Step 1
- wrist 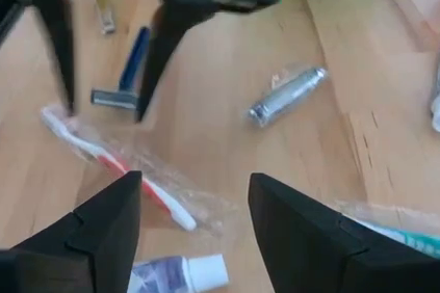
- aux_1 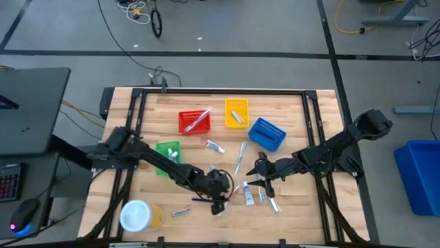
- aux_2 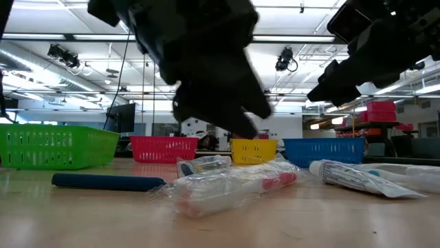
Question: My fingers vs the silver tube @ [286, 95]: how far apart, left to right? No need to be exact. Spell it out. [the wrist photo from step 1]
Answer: right by seventy-five millimetres

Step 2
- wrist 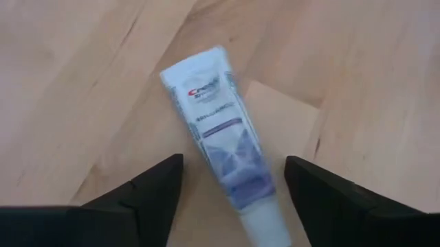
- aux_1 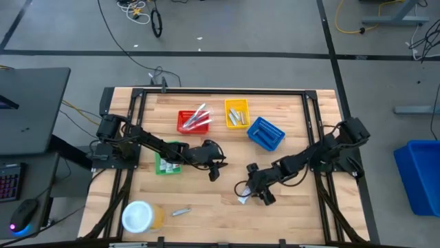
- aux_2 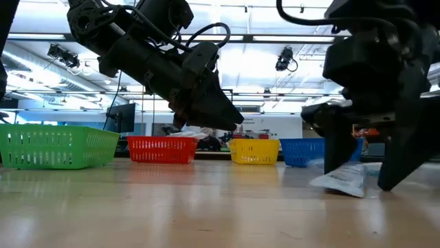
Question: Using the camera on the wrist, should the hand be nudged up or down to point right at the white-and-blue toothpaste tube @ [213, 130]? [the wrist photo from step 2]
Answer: up

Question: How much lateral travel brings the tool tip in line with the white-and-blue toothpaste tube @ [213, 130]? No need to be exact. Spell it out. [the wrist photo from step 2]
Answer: left by twelve millimetres

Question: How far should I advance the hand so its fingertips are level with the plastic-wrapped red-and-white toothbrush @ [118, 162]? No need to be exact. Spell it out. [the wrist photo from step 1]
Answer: one hundred twenty-two millimetres

